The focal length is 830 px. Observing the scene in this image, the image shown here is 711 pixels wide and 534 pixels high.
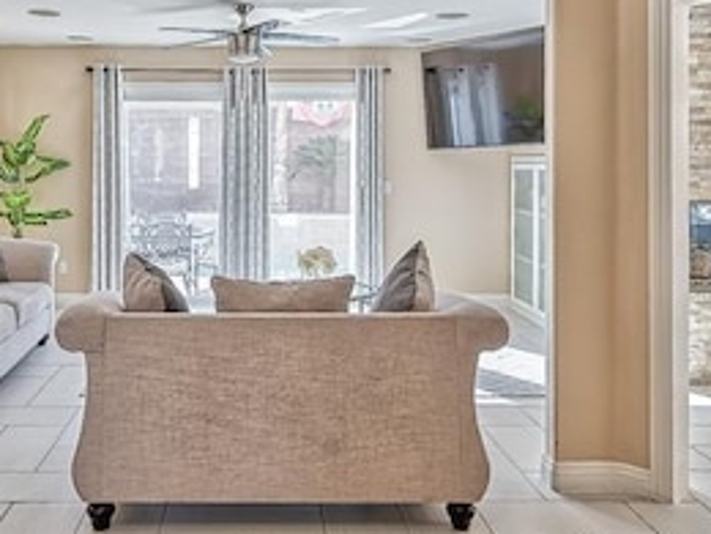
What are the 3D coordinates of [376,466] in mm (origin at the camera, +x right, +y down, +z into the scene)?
(56, 743, 3308)

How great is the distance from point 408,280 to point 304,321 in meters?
0.51

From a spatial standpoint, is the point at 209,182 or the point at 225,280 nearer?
the point at 225,280

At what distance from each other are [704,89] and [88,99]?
16.5 feet

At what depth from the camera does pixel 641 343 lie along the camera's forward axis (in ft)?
12.3

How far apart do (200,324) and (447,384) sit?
96 cm

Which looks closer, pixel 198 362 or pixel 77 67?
pixel 198 362

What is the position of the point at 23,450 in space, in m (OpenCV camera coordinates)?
(-1.63, 0.89, 3.97)

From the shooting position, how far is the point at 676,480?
3.77 meters

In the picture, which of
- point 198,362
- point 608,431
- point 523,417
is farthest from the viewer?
point 523,417

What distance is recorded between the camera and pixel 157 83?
740 centimetres

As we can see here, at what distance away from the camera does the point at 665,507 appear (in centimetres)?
372

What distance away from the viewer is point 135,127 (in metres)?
7.57

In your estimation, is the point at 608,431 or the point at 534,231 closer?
the point at 608,431

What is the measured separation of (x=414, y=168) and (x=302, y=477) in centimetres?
502

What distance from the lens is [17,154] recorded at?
6870 millimetres

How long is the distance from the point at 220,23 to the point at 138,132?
5.91 ft

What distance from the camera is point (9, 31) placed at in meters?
6.40

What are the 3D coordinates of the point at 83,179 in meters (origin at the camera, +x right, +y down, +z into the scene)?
(-2.56, -0.82, 7.47)

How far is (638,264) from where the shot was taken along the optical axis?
3.70 metres

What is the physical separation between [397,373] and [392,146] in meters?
4.84

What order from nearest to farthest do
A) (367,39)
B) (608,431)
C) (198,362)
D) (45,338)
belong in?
(198,362) < (608,431) < (45,338) < (367,39)

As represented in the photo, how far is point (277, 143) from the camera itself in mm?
7791
